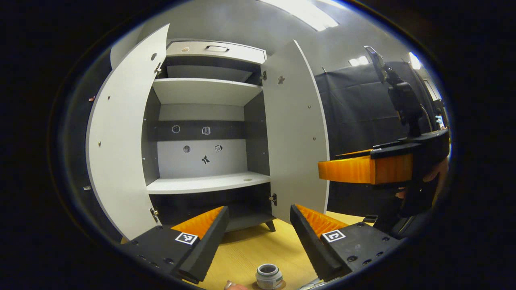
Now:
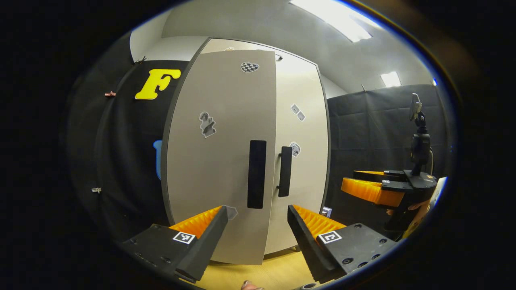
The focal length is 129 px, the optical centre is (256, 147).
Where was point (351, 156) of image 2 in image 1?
hidden
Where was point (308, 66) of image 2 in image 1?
[258, 53]
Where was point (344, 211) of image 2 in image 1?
hidden
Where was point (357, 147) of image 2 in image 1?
hidden
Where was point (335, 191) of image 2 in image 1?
hidden
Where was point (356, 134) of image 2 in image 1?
hidden
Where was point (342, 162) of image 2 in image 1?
hidden
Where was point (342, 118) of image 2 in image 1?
hidden
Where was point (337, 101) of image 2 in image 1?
hidden
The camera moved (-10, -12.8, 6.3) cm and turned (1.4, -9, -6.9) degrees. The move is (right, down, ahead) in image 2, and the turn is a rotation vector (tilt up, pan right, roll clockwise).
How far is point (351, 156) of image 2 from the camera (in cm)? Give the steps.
In image 1: hidden, so can't triangulate
Estimated depth ≈ 88.2 cm
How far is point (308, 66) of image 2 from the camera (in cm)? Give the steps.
In image 1: (258, 53)
Lens distortion: too large to triangulate
Estimated depth ≈ 43.9 cm
